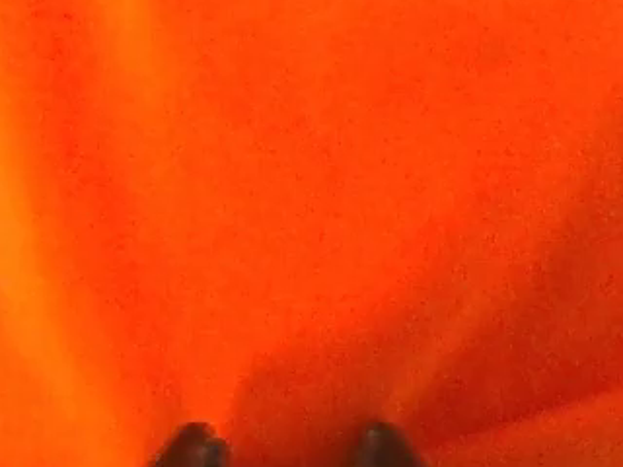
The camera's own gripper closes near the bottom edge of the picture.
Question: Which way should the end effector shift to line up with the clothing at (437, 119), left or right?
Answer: right

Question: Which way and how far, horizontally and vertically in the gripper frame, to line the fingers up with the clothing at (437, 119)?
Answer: right by 1.9 centimetres and up by 3.6 centimetres

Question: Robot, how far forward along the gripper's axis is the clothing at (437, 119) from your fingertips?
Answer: 2.3 centimetres

